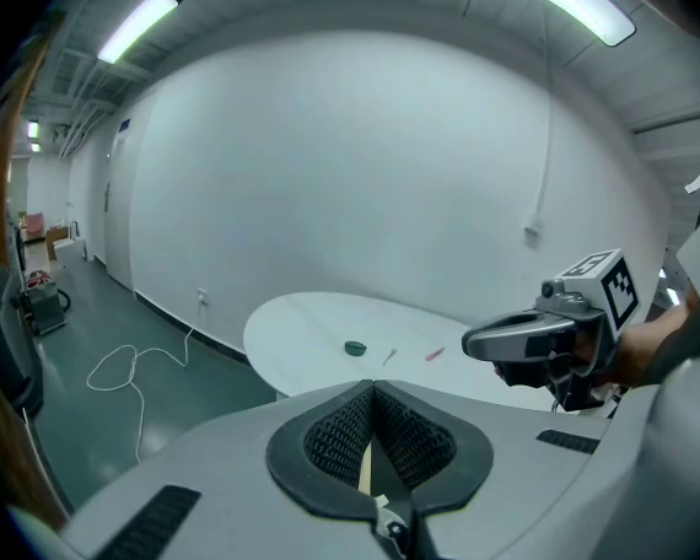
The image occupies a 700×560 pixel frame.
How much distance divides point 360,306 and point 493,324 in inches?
22.66

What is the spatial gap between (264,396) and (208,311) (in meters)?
0.68

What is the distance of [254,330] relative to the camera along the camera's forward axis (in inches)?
16.97

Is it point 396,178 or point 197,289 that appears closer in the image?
point 396,178

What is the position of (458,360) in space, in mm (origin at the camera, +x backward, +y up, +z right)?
(-495, -254, 339)

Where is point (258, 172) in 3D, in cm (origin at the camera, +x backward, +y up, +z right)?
(-83.9, 54.5, -47.0)

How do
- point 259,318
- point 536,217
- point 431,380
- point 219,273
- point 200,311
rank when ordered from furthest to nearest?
point 200,311 > point 219,273 > point 536,217 > point 259,318 > point 431,380

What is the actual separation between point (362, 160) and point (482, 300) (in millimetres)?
867

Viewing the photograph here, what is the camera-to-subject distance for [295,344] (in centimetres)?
42.5

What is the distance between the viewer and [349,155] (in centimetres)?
74.7

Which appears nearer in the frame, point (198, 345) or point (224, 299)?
point (224, 299)

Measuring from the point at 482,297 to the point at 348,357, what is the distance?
0.75 metres

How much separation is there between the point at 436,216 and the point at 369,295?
18.72 inches

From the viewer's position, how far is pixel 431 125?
2.118 feet

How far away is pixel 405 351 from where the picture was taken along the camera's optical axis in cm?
49.6

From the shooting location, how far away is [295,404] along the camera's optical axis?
72mm

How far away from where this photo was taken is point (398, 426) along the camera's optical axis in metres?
0.07

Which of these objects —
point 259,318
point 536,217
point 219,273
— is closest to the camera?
point 259,318

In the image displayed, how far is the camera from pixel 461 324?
30.59 inches

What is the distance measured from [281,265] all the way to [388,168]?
68.3 cm

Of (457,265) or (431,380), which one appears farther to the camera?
(457,265)

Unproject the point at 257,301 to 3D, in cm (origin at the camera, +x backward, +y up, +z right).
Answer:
(-101.1, -11.9, -53.1)

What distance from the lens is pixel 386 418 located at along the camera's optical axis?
0.08m
